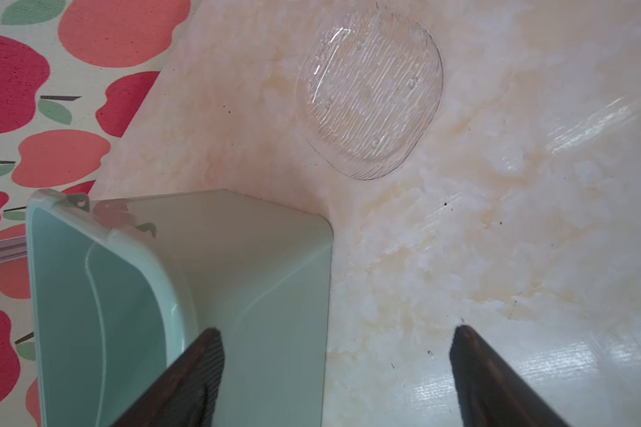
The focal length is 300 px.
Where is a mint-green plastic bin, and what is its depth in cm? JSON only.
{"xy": [148, 270], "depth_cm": 16.9}
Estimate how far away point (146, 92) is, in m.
0.531
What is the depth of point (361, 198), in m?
0.312
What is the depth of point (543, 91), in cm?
22.4
